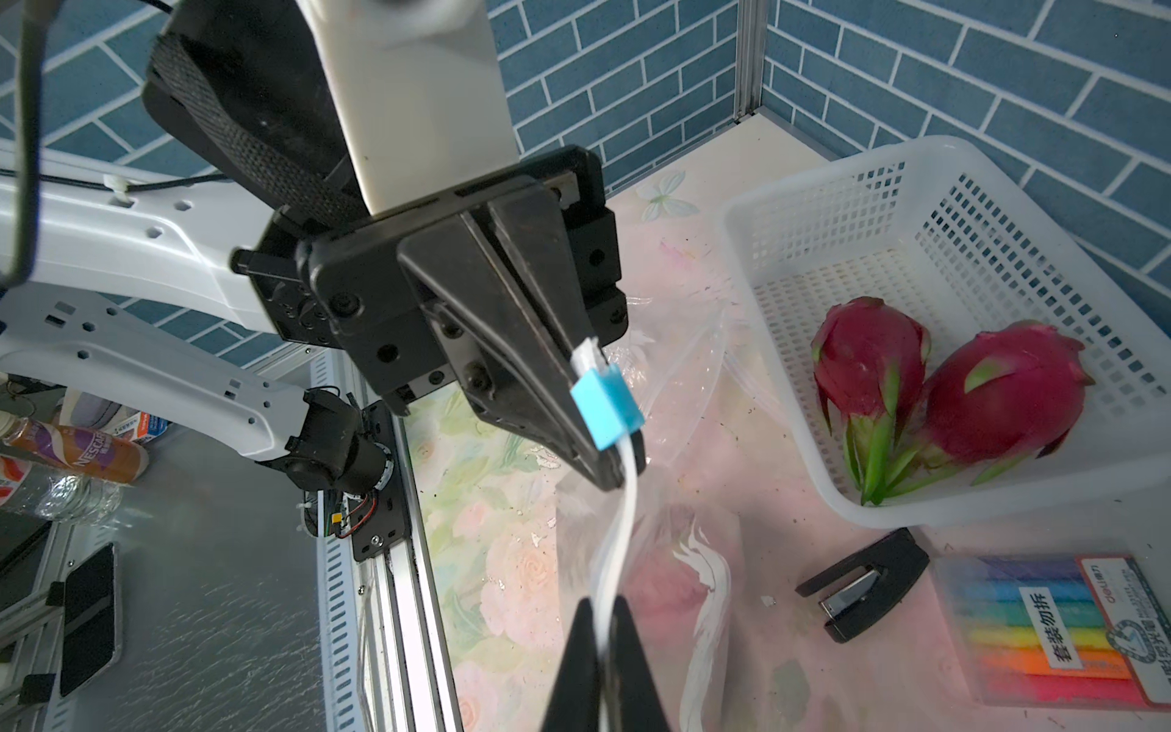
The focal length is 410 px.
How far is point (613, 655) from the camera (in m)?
0.075
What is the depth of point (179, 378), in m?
0.318
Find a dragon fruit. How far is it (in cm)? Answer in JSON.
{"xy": [872, 346], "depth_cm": 35.9}
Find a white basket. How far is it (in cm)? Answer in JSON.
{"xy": [909, 224], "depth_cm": 48.7}
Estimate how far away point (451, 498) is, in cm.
50.0
